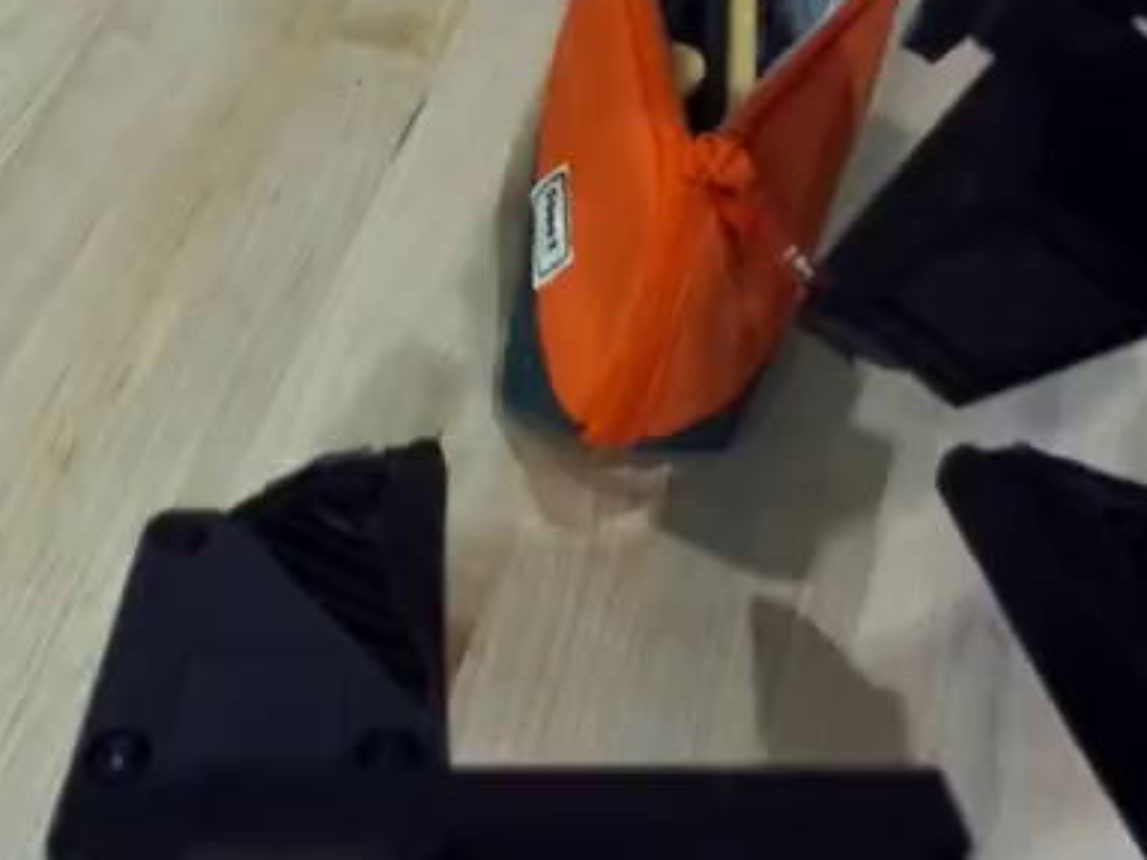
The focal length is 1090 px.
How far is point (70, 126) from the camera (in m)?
0.421
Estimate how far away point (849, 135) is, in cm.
34.0
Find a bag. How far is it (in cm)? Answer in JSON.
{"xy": [679, 198], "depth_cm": 29.1}
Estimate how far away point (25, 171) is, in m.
0.412
